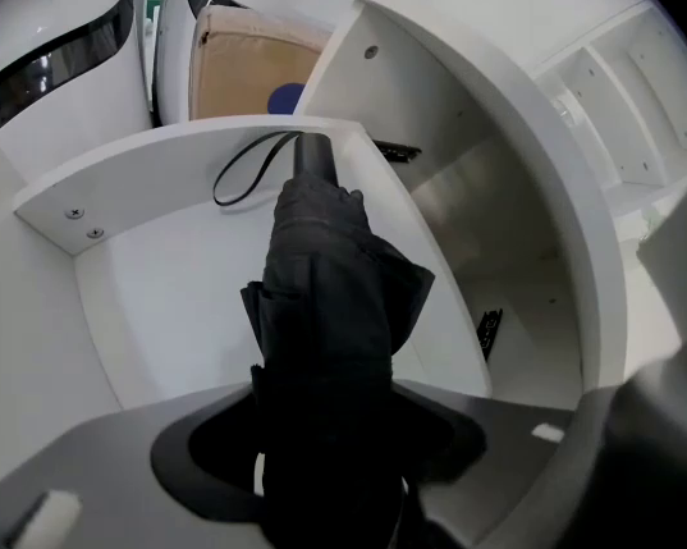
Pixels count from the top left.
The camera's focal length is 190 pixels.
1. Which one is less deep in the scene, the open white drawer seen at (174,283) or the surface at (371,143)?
the open white drawer seen at (174,283)
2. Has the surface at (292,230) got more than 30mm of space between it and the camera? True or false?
true
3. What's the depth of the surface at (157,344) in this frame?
about 10.3cm
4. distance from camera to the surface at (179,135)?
about 8.3cm
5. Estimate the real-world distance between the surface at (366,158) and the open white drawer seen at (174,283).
about 21.3cm
